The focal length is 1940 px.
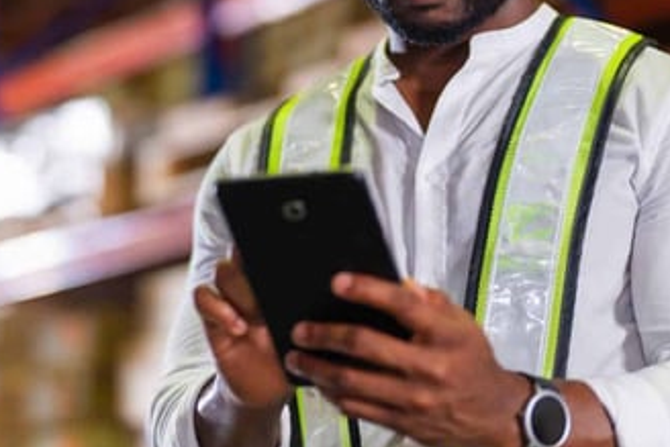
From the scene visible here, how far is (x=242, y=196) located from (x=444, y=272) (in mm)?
272

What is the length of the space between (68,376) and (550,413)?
453cm

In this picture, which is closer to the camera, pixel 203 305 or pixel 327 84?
pixel 203 305

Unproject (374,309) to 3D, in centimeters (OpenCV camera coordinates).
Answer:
(3, 6, 144)

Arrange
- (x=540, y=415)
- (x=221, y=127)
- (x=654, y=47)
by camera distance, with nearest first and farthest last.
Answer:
(x=540, y=415)
(x=654, y=47)
(x=221, y=127)

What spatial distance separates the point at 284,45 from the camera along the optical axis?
793cm

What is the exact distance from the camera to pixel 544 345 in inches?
62.0

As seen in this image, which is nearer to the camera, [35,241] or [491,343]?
[491,343]

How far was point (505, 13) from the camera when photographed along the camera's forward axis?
173cm

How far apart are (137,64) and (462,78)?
6.48 m

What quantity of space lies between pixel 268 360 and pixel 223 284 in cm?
7

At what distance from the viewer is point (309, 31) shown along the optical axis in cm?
783

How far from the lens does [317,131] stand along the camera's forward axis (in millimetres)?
1806

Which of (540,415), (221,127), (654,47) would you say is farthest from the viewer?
(221,127)

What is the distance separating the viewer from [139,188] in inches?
216

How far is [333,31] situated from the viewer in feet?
25.0

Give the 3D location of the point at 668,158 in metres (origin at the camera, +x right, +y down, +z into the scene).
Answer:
(0.27, -0.05, 1.59)

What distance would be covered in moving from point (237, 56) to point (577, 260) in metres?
6.76

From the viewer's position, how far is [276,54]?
7959 millimetres

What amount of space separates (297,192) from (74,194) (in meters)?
4.29

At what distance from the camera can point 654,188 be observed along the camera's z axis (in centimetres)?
160

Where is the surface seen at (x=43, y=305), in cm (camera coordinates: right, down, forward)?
(-98, 28, 651)
